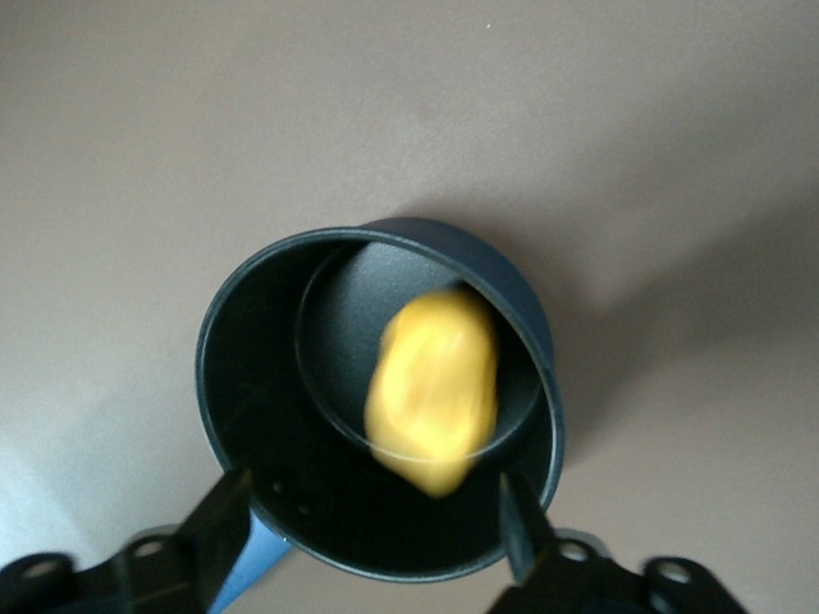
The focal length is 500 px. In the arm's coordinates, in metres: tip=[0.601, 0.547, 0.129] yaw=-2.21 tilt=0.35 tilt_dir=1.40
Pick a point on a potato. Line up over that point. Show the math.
Potato: pixel (434, 390)
Going straight down, the gripper lands at: (436, 396)
Gap right in the image ~ -0.001 m
Gap up in the image ~ 0.003 m
Image right, in the arm's axes = (cos(yaw), sin(yaw)) = (cos(-2.21), sin(-2.21)) = (-0.597, -0.803)
Image up, in the arm's axes = (-sin(yaw), cos(yaw)) = (0.803, -0.597)
Move = gap right * image right + gap up * image up = -0.001 * (-0.597, -0.803) + 0.003 * (0.803, -0.597) = (0.003, -0.001) m
Target = tip + move = (0.601, 0.547) + (0.003, -0.001) = (0.604, 0.546) m
Distance to move = sqrt(0.003**2 + (-0.001)**2) = 0.003 m
Lined up already (within 0.02 m)? 0.003 < 0.02, so yes
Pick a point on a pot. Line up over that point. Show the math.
Pot: pixel (257, 424)
Going straight down, the gripper lands at: (436, 396)
Gap right in the image ~ -0.097 m
Gap up in the image ~ -0.027 m
Image right, in the arm's axes = (cos(yaw), sin(yaw)) = (cos(-2.21), sin(-2.21)) = (-0.597, -0.803)
Image up, in the arm's axes = (-sin(yaw), cos(yaw)) = (0.803, -0.597)
Move = gap right * image right + gap up * image up = -0.097 * (-0.597, -0.803) + (-0.027) * (0.803, -0.597) = (0.036, 0.094) m
Target = tip + move = (0.601, 0.547) + (0.036, 0.094) = (0.637, 0.641) m
Distance to move = sqrt(0.036**2 + 0.094**2) = 0.101 m
Lined up already (within 0.02 m)? 0.101 >= 0.02, so no
